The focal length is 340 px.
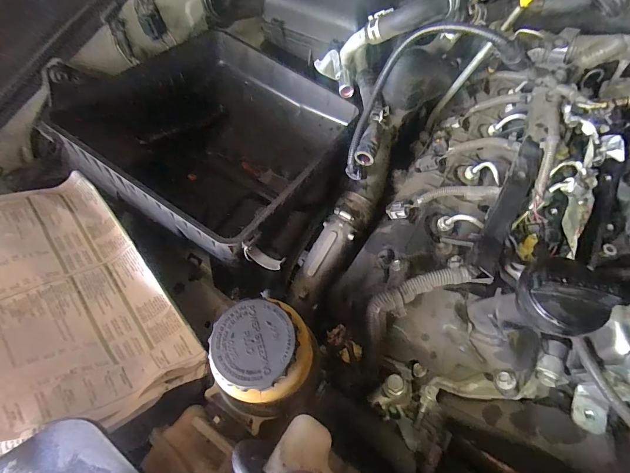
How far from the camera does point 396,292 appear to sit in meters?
0.32

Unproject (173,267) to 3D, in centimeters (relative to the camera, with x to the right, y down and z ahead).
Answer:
(-22.8, 5.1, 54.7)

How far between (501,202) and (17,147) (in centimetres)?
62.5

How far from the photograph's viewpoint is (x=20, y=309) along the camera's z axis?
1.137 ft

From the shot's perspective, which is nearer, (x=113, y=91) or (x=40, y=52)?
(x=40, y=52)

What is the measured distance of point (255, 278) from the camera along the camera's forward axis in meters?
0.51

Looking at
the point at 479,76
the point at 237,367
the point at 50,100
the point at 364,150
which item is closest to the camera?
the point at 237,367

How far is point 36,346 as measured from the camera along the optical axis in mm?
319

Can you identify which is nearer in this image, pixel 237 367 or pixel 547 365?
pixel 237 367

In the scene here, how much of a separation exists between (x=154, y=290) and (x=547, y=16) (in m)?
0.65

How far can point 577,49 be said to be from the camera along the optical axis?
483 millimetres

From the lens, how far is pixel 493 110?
21.13 inches

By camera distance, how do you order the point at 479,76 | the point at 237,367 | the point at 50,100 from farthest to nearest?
the point at 479,76, the point at 50,100, the point at 237,367

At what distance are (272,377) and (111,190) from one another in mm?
347

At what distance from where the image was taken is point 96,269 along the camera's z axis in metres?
0.40

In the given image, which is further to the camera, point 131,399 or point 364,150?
point 364,150

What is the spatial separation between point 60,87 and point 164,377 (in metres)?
0.43

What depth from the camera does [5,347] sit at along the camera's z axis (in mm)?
307

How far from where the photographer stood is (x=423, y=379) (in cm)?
35.5

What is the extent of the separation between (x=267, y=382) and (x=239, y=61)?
0.54 m

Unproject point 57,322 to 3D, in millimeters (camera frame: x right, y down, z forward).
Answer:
(-266, 88, 351)

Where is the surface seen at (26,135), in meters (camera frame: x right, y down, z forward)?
(-0.395, -0.138, 0.465)

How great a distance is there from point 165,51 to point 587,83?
28.86 inches
